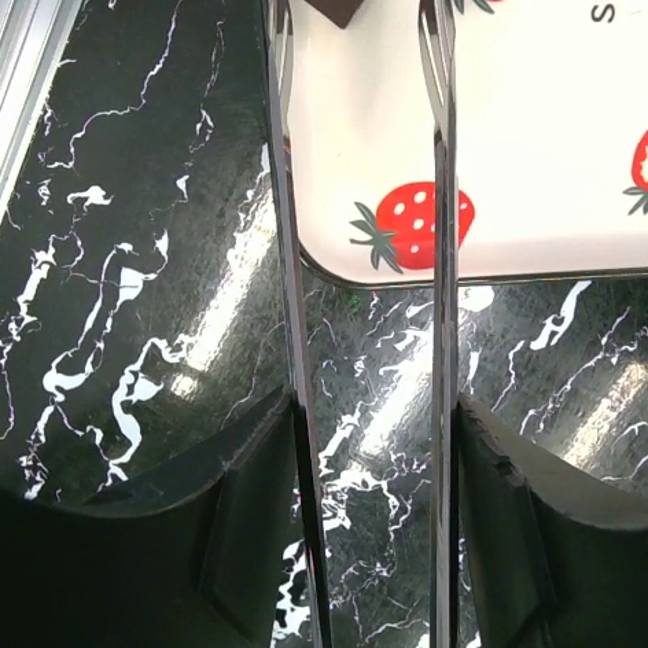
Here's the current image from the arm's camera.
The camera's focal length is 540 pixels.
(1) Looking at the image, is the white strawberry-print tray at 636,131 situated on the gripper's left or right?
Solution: Right
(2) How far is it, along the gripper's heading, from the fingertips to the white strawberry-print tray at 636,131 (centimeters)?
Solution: 17.0cm
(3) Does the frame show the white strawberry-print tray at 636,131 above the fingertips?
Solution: Yes
